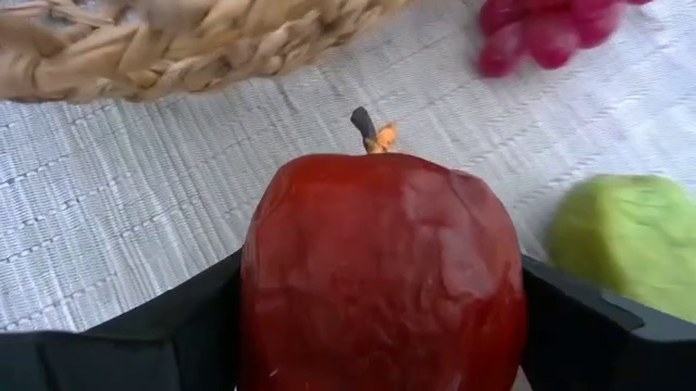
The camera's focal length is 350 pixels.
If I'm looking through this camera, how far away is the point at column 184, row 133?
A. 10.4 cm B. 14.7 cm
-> B. 14.7 cm
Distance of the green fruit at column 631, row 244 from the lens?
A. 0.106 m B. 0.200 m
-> A. 0.106 m
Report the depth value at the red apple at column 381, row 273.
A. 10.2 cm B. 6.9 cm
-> B. 6.9 cm
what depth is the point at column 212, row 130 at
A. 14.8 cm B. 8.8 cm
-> A. 14.8 cm
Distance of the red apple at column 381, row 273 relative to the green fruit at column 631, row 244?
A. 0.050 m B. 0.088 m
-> B. 0.088 m
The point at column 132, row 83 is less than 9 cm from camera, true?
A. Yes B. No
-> B. No
